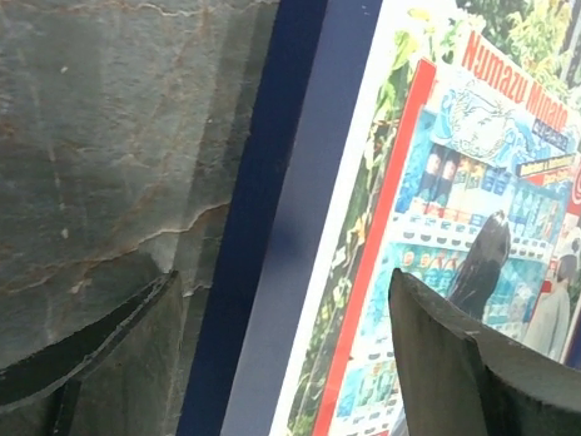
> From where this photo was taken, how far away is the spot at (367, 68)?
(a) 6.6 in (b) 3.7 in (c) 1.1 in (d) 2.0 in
(a) 6.6 in
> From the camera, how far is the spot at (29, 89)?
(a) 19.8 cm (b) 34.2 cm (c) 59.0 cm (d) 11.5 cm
(d) 11.5 cm
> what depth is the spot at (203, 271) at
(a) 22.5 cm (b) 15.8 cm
(b) 15.8 cm
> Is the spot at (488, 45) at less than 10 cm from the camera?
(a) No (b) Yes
(a) No
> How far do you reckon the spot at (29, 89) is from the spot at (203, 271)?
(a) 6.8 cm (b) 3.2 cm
(a) 6.8 cm
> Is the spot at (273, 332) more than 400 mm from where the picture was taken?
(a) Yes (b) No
(b) No
